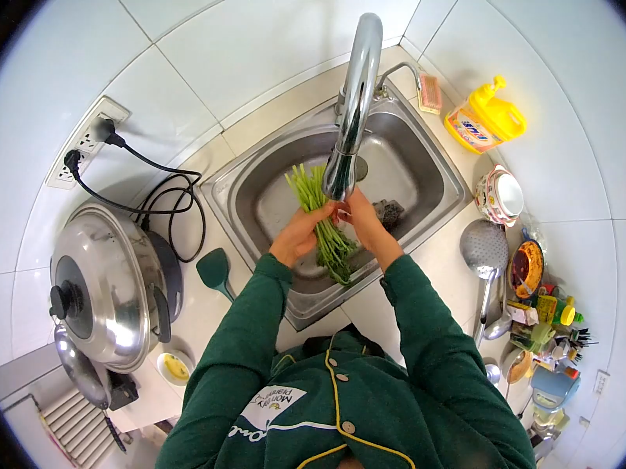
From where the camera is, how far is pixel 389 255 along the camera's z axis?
1.201ft

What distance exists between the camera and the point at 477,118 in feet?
1.322

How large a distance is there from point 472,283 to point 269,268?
1.727 feet

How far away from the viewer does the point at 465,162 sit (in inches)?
20.93

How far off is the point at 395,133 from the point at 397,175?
14.2 centimetres

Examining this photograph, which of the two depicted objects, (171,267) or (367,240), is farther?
(171,267)

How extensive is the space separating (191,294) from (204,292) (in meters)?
0.053

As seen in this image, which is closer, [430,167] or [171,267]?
[171,267]

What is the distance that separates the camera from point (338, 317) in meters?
0.539

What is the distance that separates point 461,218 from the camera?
0.542 meters

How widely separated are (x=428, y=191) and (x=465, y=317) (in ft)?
1.243

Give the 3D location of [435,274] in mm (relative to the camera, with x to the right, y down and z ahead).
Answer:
(307, 100, 546)

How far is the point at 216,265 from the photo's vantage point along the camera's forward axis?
20.53 inches

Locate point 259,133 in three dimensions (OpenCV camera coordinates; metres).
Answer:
(-0.130, -0.243, 0.533)

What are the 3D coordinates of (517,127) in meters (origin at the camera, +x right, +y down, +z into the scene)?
(0.436, -0.238, 0.337)

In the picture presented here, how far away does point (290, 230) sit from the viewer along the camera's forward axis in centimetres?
40.3

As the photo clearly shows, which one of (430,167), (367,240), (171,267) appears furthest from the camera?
(430,167)

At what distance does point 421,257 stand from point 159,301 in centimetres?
56.3

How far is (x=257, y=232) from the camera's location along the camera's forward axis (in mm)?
686

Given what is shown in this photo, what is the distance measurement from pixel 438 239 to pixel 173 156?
2.222ft

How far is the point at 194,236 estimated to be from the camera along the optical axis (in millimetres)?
525

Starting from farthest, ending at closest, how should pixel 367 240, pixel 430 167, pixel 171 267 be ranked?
pixel 430 167, pixel 171 267, pixel 367 240
